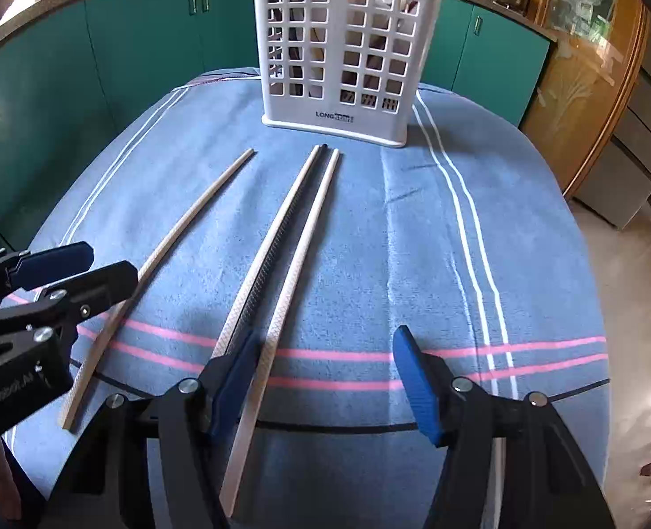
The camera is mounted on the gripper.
What's the distance to the point at (464, 368) from the camera position? Use cm.
=> Roughly 12.0cm.
Which is at less depth: the point at (399, 470) or the point at (341, 246)?
=> The point at (399, 470) is in front.
How far is the point at (150, 207) from where the picture was taken? Use cm.
=> Estimated at 17.0cm.
What's the distance to the point at (528, 298) from the camera position? Use cm.
=> I'd say 14.3cm.
please estimate depth for the point at (391, 119)
Use cm.
=> I'd say 19.9cm.
Report the depth value at the point at (109, 179). Use cm.
=> 18.8cm from the camera.
The point at (150, 207) and the point at (528, 298): distance? Use cm.
=> Somewhere around 27.2cm.
